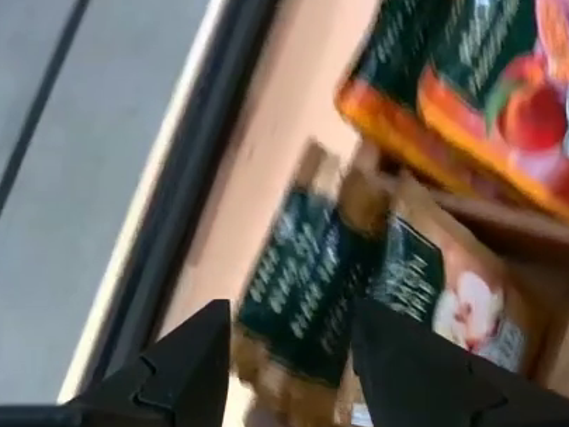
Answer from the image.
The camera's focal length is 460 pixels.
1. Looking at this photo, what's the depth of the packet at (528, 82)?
12.8 centimeters
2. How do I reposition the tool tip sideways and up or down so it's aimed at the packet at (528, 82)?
right 6.8 centimeters, up 5.4 centimeters
